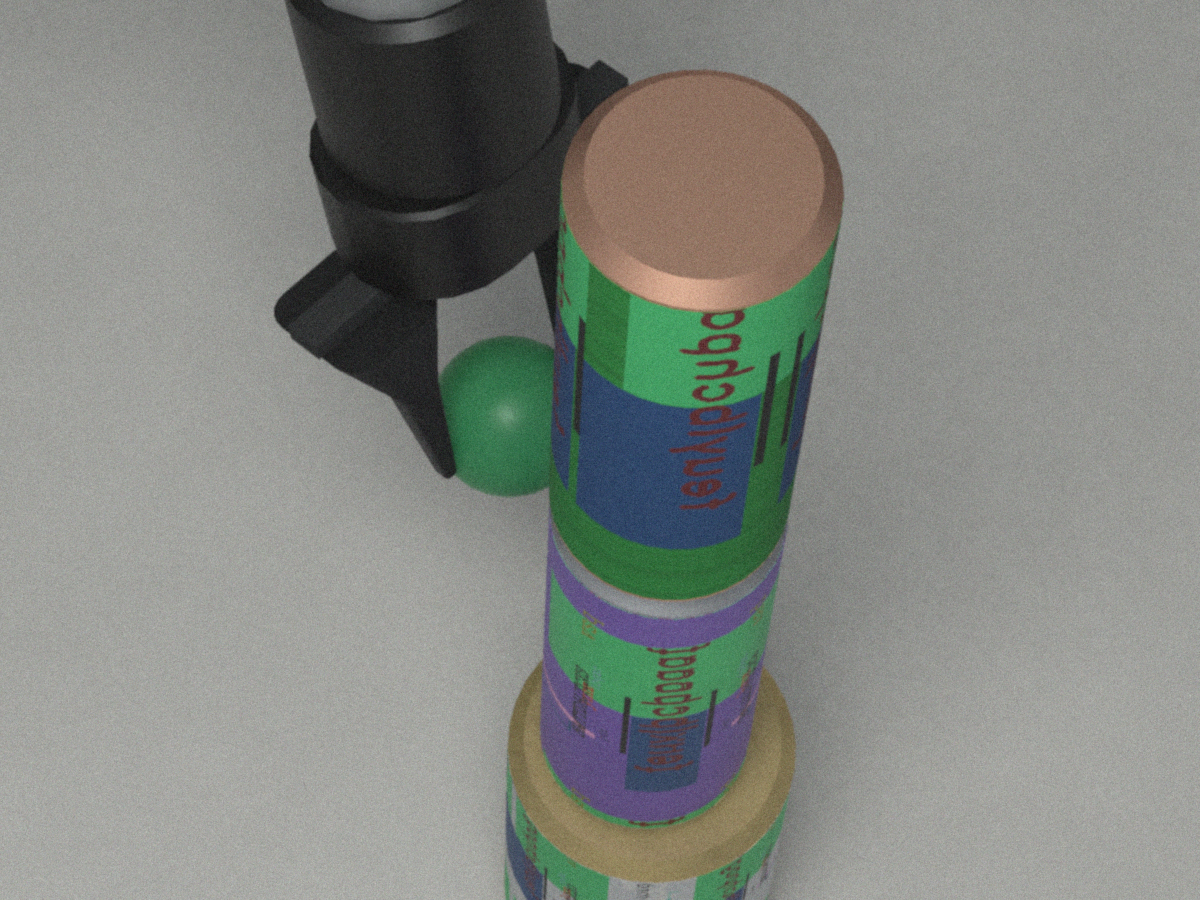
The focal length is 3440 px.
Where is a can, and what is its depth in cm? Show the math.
Position in the image: (687, 328)
Opposite edges: (556, 313), (816, 357)
Apparent span = sqrt((816 - 556)^2 + (357 - 313)^2) = 264 px
Actual span: about 5.2 cm
Distance = focal length * actual span / apparent span = 3440 * 5.2 / 264 = 67.8 cm
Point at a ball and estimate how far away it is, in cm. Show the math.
Position in the image: (500, 414)
Opposite edges: (491, 494), (497, 336)
Apparent span = sqrt((497 - 491)^2 + (494 - 336)^2) = 158 px
Actual span: about 4.1 cm
Distance = focal length * actual span / apparent span = 3440 * 4.1 / 158 = 89.3 cm
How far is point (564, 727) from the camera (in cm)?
83.2
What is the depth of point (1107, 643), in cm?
101.7
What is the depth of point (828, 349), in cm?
106.0
